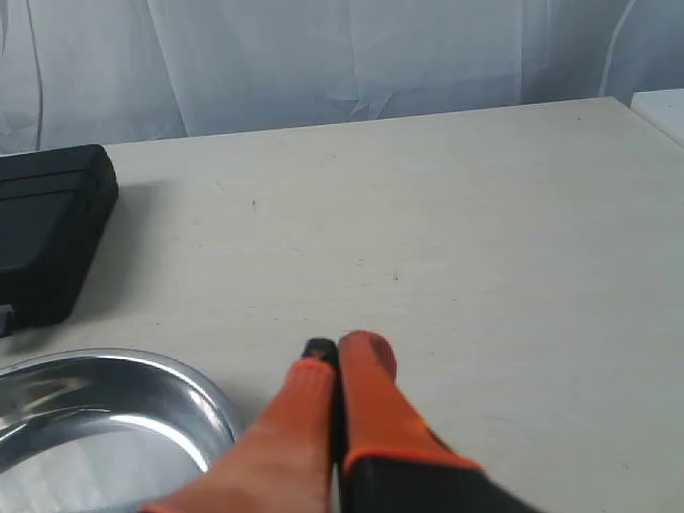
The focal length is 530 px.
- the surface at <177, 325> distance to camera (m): 0.39
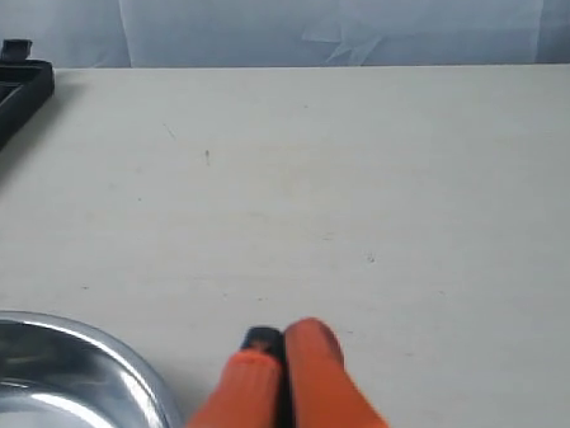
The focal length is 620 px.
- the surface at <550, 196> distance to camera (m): 0.46
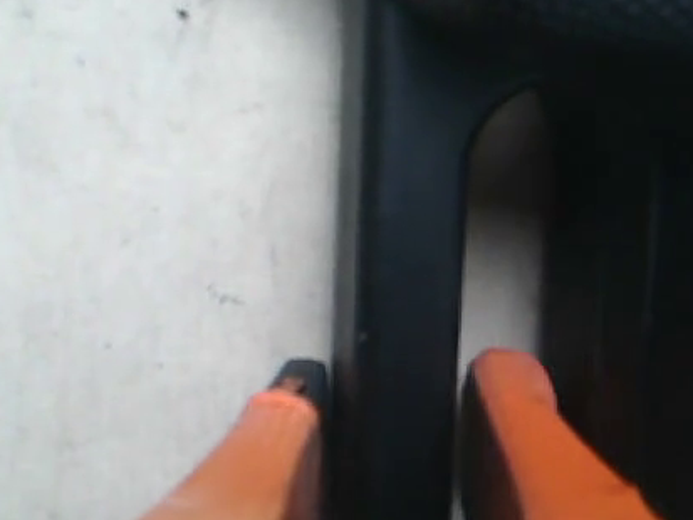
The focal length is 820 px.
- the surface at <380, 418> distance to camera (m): 0.10
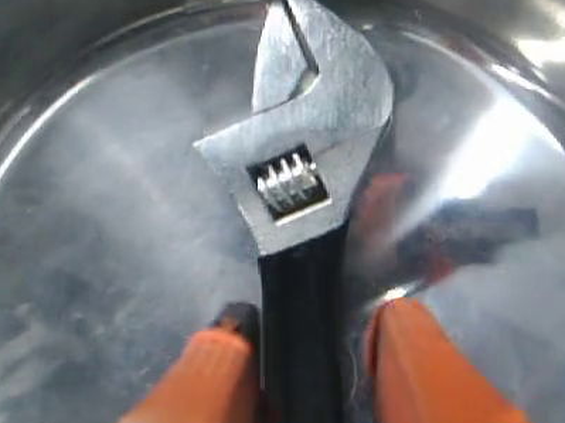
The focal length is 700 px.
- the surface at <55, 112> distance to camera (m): 0.18
